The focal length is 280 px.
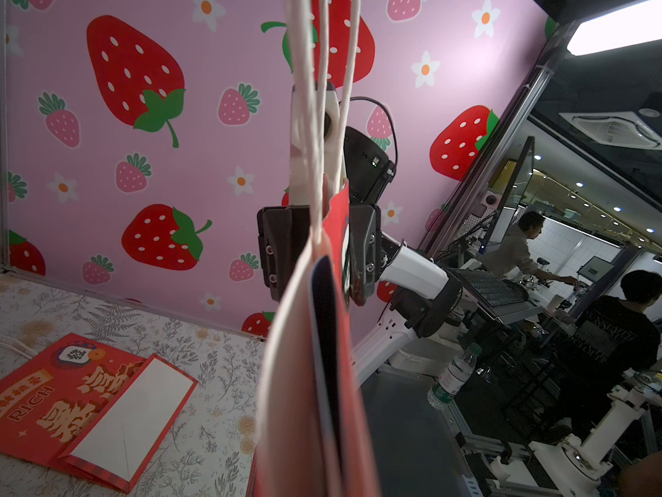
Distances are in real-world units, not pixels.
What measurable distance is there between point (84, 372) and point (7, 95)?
20.41 inches

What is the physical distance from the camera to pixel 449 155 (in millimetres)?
657

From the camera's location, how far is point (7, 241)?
660 mm

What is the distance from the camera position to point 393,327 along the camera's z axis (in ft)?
1.751

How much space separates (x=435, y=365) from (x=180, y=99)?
3.150ft

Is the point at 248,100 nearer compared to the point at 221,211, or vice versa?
the point at 248,100

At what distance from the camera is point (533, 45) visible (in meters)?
0.580

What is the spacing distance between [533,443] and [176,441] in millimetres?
956

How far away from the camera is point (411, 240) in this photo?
2.424 ft

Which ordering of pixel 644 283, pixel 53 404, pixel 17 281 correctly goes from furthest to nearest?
pixel 644 283, pixel 17 281, pixel 53 404

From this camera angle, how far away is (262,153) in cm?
62.2

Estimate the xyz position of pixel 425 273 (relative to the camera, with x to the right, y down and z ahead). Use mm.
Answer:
(155, 40, 450)

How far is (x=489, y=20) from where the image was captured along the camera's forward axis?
1.820ft

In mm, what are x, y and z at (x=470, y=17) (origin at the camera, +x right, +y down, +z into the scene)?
(273, -421, 550)

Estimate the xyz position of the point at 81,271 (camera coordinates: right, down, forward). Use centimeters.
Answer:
(-61.8, 5.3, 69.9)

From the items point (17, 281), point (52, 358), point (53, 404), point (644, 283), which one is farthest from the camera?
point (644, 283)

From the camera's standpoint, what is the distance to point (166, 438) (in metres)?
0.472

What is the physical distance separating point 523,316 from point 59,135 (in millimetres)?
1126

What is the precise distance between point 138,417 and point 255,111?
574 mm

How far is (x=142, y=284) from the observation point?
0.723 meters

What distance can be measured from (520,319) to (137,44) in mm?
990

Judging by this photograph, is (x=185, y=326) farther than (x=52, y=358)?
Yes
